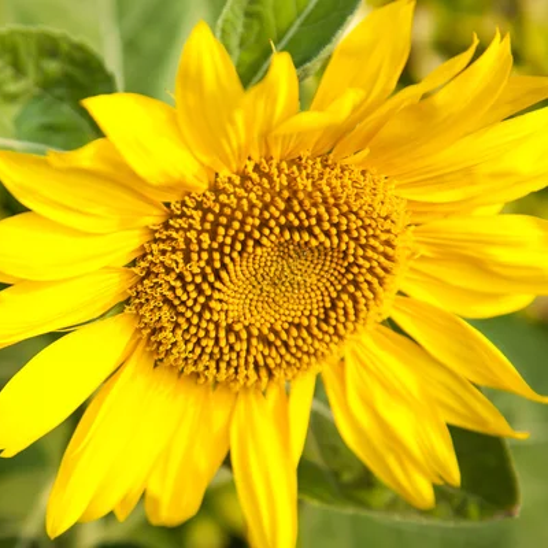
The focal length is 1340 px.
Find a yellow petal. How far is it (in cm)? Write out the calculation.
Pixel: (99, 443)
Endpoints: (50, 534), (147, 352)
Size in pixels = √((147 - 50)² + (534 - 352)²) = 206 px
True size ≈ 7.1 cm
Depth = focal length · true size / size in pixels = 1340 · 7.1 / 206 = 46.2 cm
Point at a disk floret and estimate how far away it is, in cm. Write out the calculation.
Pixel: (269, 269)
Endpoints: (145, 334), (403, 203)
Size in pixels = √((403 - 145)² + (334 - 203)²) = 289 px
True size ≈ 10.3 cm
Depth = focal length · true size / size in pixels = 1340 · 10.3 / 289 = 47.8 cm
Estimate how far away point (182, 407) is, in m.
0.49
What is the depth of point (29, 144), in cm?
46.7
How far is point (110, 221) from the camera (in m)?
0.44
